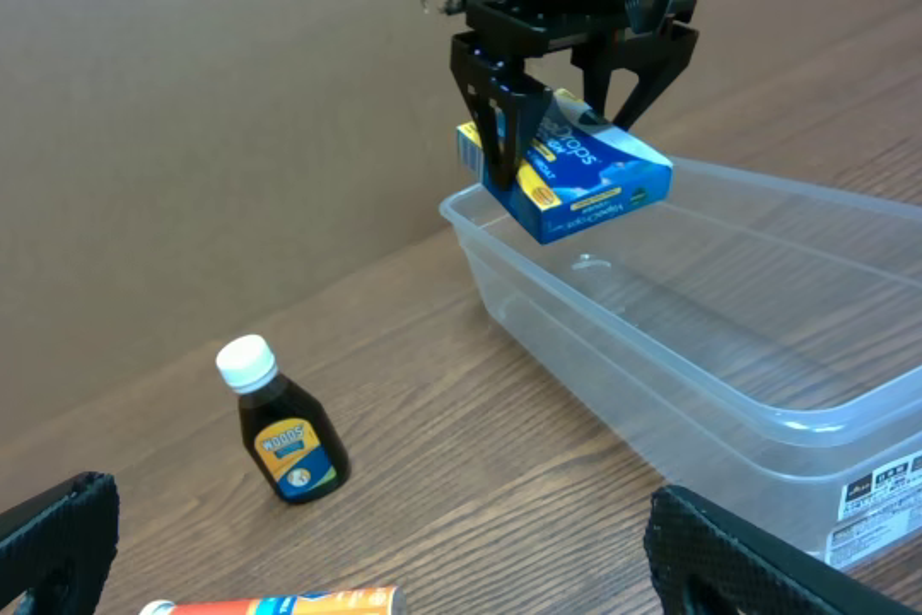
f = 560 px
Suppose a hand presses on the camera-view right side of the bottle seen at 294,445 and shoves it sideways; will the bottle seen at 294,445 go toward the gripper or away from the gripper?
away from the gripper
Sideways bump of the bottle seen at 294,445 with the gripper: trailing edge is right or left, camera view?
right
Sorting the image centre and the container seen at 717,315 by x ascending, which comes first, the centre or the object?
the centre
